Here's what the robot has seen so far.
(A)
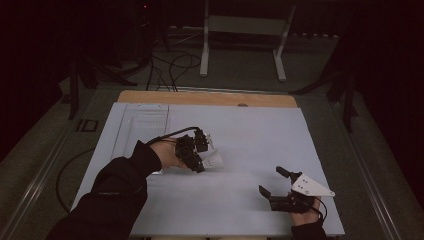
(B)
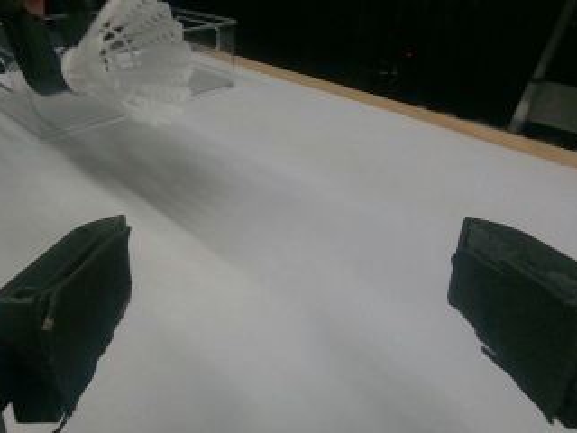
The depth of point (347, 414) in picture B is 16.8 cm.
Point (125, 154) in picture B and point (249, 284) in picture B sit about 19.0 cm from each other.
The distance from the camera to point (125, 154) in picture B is 33.4 cm.
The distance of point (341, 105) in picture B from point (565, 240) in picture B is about 26.4 cm.
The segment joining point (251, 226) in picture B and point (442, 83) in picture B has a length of 155.4 cm.
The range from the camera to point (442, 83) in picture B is 159.1 cm.
